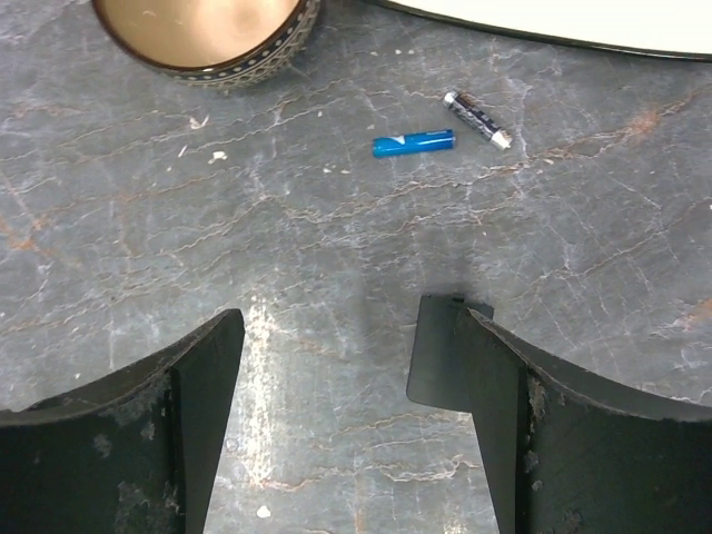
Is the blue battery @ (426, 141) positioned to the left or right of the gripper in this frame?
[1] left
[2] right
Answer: 2
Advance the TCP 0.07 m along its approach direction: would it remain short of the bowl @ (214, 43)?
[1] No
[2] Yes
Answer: 2
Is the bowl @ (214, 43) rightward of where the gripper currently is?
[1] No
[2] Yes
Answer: 1
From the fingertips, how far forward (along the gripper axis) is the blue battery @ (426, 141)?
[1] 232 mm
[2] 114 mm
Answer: 2
